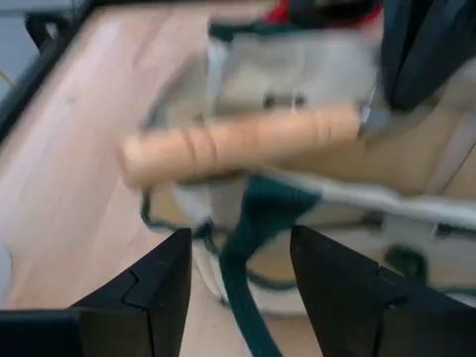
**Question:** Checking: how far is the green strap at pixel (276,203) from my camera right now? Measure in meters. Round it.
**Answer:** 0.11

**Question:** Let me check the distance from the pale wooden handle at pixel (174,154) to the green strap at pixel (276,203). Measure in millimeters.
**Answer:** 41

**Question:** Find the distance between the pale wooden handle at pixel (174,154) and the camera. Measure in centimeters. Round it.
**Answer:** 9

